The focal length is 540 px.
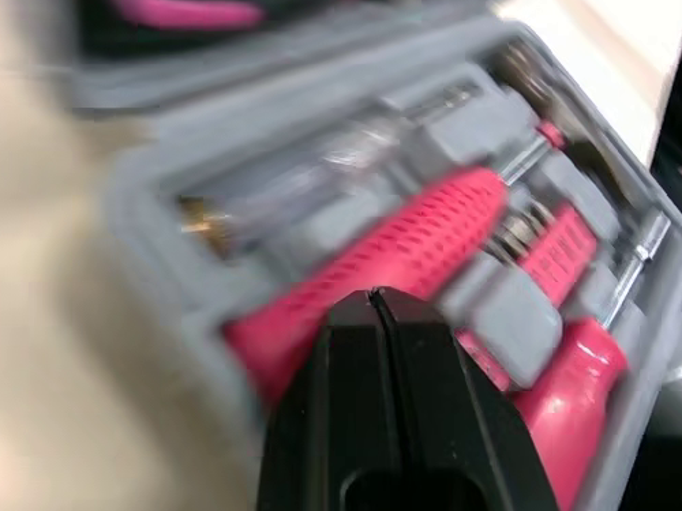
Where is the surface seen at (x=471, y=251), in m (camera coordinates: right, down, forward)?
(0.033, -0.001, 0.135)

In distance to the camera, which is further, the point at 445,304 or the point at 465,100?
the point at 465,100

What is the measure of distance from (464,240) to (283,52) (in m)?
0.065

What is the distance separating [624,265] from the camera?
0.560 feet

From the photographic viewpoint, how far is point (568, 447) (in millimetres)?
112

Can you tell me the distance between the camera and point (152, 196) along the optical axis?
0.332ft

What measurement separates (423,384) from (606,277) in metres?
0.113

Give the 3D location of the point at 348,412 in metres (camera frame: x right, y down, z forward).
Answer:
(0.001, 0.018, 0.061)

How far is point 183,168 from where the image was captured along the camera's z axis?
0.347 ft

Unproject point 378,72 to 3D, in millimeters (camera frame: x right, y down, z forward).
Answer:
(11, -52, 152)

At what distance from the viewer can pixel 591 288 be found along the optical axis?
15.0 cm

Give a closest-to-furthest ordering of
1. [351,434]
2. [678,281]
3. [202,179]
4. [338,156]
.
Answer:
[351,434] → [202,179] → [338,156] → [678,281]

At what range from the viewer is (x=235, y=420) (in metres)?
0.091

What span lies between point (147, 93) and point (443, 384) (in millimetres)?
88

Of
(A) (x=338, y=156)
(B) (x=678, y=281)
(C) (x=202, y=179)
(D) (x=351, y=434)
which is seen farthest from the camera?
(B) (x=678, y=281)

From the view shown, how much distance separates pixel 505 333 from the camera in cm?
12.0

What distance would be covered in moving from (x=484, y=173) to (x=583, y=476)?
8.3 cm

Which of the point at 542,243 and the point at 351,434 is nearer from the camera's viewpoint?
the point at 351,434

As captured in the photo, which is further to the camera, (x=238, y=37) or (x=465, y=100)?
(x=465, y=100)

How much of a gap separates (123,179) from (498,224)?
0.322 feet

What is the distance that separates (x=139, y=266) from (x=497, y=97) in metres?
0.128

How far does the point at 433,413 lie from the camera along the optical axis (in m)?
0.062

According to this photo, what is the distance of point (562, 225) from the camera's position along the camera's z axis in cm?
15.8
